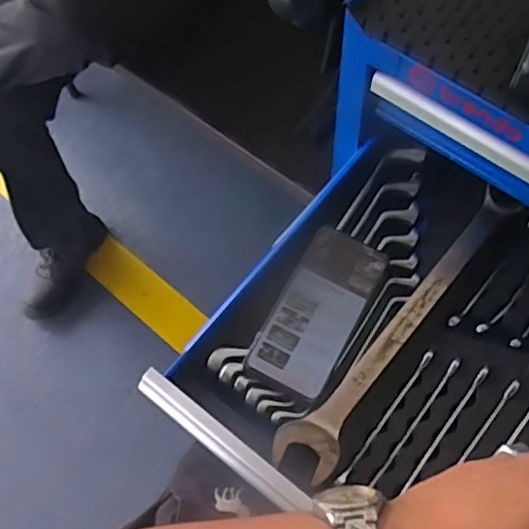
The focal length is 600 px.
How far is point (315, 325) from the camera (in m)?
0.555
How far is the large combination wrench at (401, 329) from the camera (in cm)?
55.1
